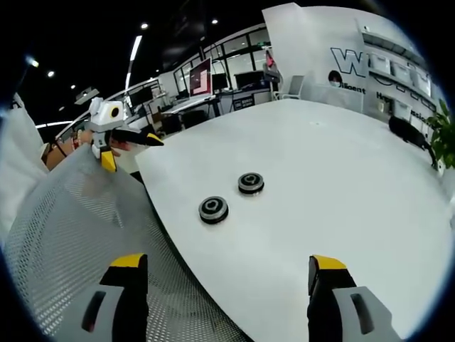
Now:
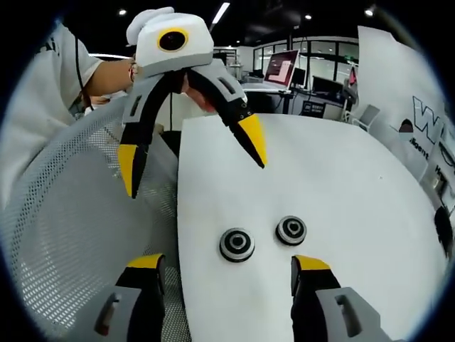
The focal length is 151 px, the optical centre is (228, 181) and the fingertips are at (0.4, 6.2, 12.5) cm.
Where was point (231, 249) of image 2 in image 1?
[208, 212]
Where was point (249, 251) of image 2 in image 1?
[223, 207]
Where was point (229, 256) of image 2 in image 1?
[210, 218]
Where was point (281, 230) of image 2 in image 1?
[242, 184]
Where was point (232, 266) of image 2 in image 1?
[217, 226]
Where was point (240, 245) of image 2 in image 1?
[214, 206]
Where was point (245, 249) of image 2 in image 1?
[220, 207]
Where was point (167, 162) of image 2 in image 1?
[135, 189]
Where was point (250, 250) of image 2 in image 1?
[223, 206]
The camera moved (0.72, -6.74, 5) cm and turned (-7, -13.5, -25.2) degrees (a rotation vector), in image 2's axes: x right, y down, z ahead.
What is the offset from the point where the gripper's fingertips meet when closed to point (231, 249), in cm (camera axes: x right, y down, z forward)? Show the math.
Same point in image 1: (208, 212)
Lens distortion: too large to triangulate
Depth by eye ≈ 16.6 cm
Right of the camera ≈ 0.3 cm
Down from the camera ≈ 8.1 cm
Offset = (right, down, depth) - fingertips = (0.3, 8.1, 16.6) - (0.4, 6.2, 12.5) = (-0.1, 1.9, 4.1) cm
Would closing now pinch that exact spot? no
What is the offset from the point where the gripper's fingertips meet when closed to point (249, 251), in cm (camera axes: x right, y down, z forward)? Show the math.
Same point in image 1: (223, 207)
Lens distortion: too large to triangulate
Depth by eye ≈ 16.3 cm
Right of the camera ≈ 2.5 cm
Down from the camera ≈ 8.3 cm
Offset = (right, down, depth) - fingertips = (2.5, 8.3, 16.3) - (0.4, 6.2, 12.5) = (2.1, 2.1, 3.8) cm
Would closing now pinch that exact spot? no
